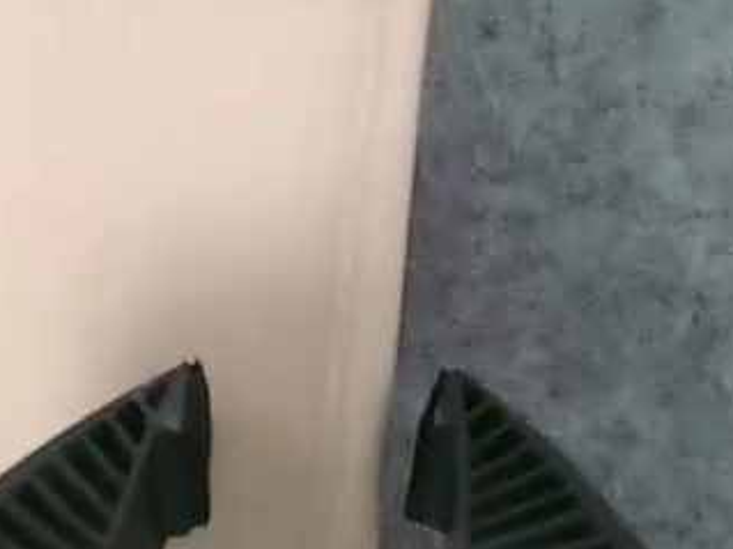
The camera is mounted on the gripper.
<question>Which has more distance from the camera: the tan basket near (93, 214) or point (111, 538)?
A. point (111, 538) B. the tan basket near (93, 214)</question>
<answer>B</answer>
